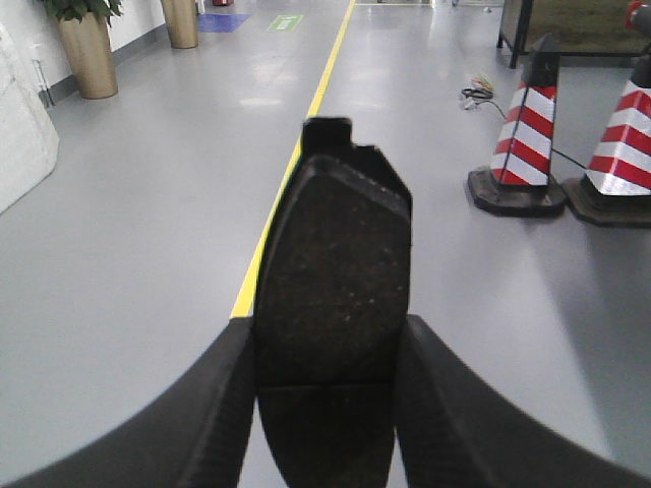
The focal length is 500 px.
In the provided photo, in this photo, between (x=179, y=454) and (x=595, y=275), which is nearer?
(x=179, y=454)

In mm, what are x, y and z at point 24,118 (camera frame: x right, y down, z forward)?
(-1347, -493, 2274)

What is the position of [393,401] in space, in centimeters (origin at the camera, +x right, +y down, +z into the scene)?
(1.8, 4.4, 12.9)

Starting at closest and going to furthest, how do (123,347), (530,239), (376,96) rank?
(123,347) < (530,239) < (376,96)

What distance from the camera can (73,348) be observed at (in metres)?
1.49

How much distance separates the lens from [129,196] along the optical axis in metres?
2.24

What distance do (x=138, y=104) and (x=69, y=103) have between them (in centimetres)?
46.5

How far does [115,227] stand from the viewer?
2031mm

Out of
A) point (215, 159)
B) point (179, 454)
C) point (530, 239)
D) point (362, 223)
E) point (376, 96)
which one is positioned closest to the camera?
point (179, 454)

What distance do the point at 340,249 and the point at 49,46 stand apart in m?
3.68

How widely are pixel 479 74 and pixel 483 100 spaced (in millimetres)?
540

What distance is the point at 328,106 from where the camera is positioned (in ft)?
10.42

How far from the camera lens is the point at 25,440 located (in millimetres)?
1235

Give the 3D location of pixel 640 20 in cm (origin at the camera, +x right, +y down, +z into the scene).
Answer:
(111.3, -73.2, 177.6)

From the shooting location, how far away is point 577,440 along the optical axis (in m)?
1.23

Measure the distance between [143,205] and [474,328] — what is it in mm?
1446

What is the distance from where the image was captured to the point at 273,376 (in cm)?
13.0

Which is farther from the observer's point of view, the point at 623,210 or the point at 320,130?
the point at 623,210

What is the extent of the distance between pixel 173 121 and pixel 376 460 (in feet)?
10.04

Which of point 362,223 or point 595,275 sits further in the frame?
point 595,275

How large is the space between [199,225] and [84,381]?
0.80 metres

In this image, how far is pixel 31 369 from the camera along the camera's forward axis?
1.42 meters

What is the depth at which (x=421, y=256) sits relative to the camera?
1.85 metres
